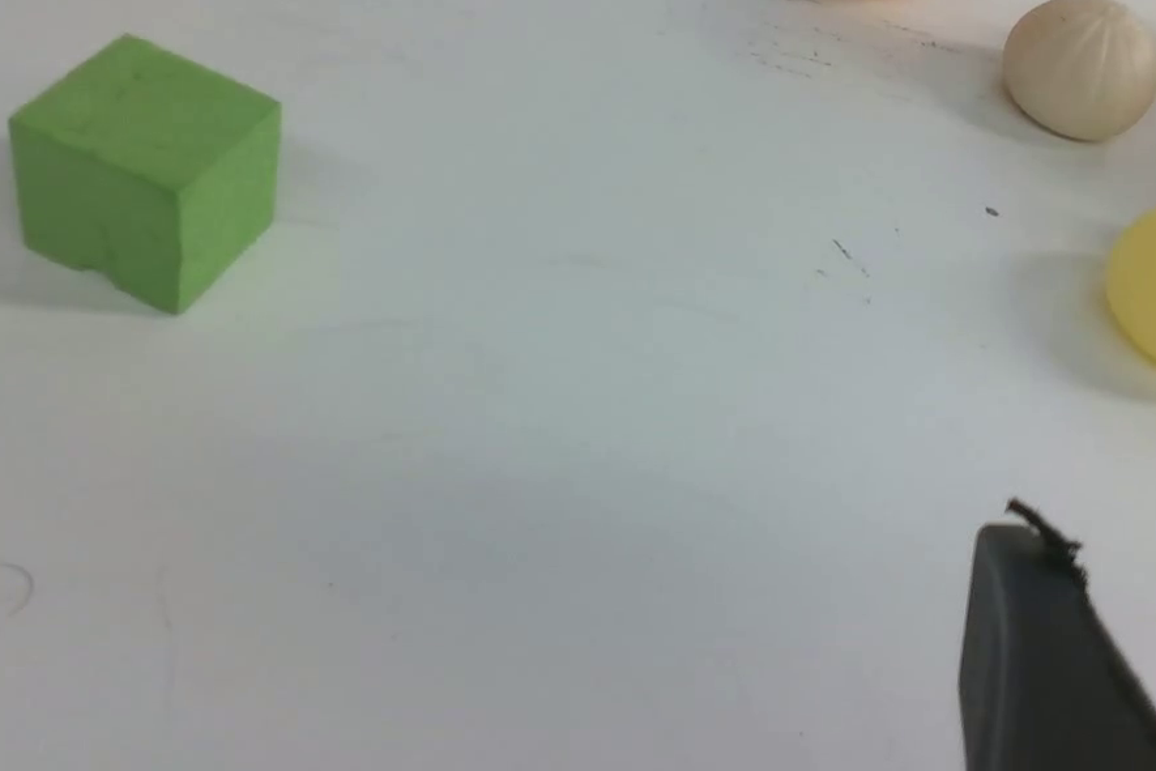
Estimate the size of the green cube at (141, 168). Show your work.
True span ≈ 5.4 cm
Edge pixels: (17, 111), (267, 227)
Span in pixels = √((267 - 17)² + (227 - 111)²) = 276 px
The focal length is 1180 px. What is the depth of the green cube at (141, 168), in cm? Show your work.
Distance = focal length · true span / span in pixels = 1180 · 5.4 / 276 = 23.1 cm
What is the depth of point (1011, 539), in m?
0.111
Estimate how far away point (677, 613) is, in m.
0.231
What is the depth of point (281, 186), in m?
0.274
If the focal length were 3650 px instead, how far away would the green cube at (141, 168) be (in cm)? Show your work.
Distance = focal length · true span / span in pixels = 3650 · 5.4 / 276 = 71.4 cm
